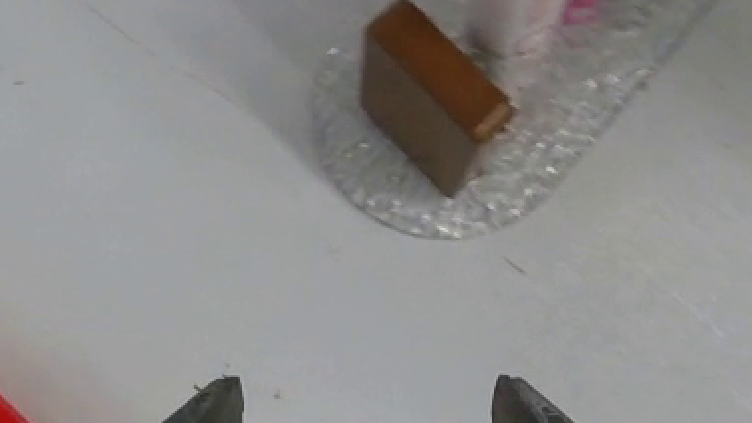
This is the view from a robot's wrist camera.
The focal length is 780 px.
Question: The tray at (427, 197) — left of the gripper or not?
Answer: no

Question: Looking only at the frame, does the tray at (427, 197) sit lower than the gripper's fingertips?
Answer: no

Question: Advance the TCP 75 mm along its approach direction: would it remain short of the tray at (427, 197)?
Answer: yes

